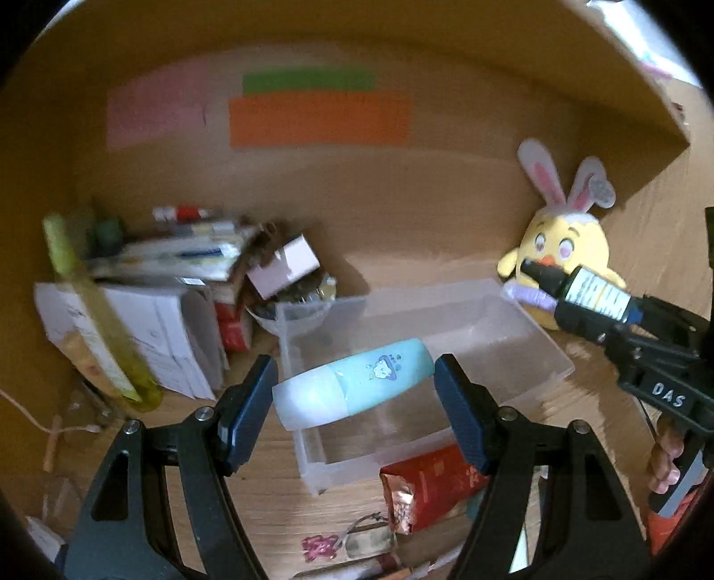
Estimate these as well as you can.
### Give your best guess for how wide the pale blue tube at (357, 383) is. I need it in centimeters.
2.3 cm

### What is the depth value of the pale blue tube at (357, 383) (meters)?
0.104 m

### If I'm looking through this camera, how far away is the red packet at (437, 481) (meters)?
0.156 m

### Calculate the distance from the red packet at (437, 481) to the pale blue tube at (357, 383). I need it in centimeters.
12.8 cm

